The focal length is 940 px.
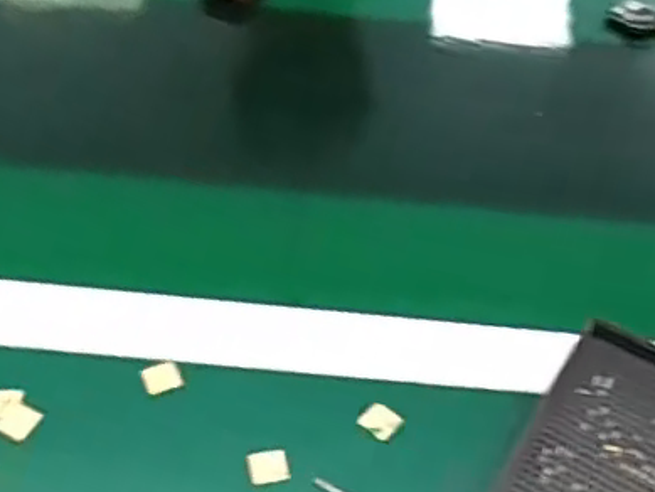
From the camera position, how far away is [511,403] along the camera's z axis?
445 millimetres

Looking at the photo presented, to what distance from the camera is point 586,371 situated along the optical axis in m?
0.457

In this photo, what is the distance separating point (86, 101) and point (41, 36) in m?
0.110

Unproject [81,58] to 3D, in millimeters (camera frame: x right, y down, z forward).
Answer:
(-313, -239, 1195)

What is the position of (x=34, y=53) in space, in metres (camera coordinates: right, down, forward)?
(-0.366, -0.241, 1.172)

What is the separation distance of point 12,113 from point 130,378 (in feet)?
2.800

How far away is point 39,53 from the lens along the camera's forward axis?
46.22 inches

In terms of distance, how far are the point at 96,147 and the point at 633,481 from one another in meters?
0.996

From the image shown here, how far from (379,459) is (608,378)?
0.393 feet

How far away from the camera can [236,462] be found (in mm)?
427

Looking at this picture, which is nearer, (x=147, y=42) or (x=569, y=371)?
(x=569, y=371)

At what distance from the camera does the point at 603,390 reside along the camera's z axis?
454 millimetres

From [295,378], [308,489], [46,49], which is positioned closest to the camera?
[308,489]

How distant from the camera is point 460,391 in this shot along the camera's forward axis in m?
0.455

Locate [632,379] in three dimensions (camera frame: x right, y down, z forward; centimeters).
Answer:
(14.8, 6.5, 45.7)

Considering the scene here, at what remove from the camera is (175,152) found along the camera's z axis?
131.3 centimetres

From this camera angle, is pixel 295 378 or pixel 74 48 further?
pixel 74 48

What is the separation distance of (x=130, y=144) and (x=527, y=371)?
36.67 inches

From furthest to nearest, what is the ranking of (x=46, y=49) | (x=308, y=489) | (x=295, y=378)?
(x=46, y=49) → (x=295, y=378) → (x=308, y=489)

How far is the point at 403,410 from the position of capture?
1.481 feet

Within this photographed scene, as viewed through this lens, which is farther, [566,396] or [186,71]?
[186,71]

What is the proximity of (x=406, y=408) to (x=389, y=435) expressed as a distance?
1.7 centimetres

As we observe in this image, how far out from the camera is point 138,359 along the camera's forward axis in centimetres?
46.1
